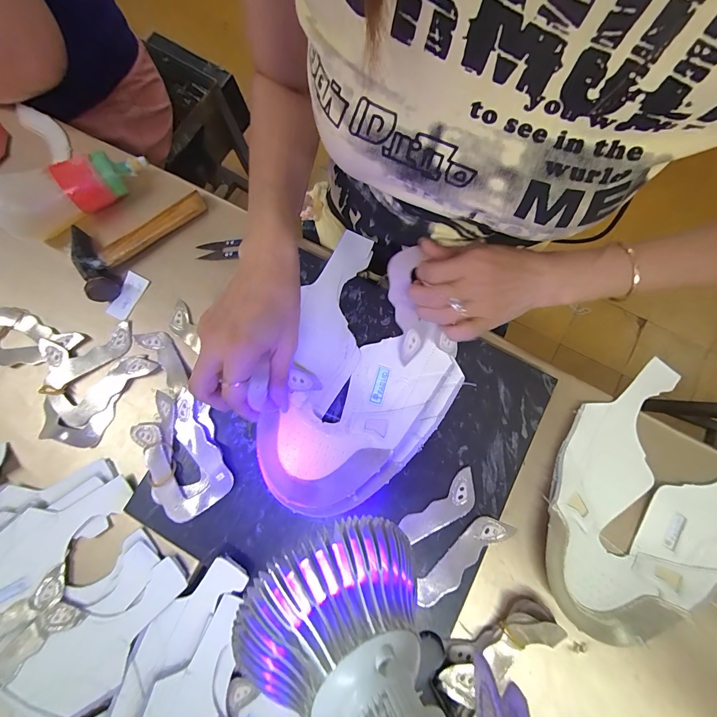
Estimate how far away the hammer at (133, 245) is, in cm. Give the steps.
Opposite edges: (69, 249), (206, 211)
Actual size parallel to the image plane ~ 16.2 cm
Size in the image = sqrt((206 - 69)**2 + (249 - 211)**2) = 142 px
Focal length ~ 350 px
Depth = focal length * actual size / size in the image = 350 * 16.2 / 142 = 39.9 cm
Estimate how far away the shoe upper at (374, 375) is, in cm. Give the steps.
Opposite edges: (411, 248), (321, 517)
Actual size parallel to the image plane ~ 25.5 cm
Size in the image = sqrt((411 - 321)**2 + (517 - 248)**2) = 284 px
Depth = focal length * actual size / size in the image = 350 * 25.5 / 284 = 31.4 cm
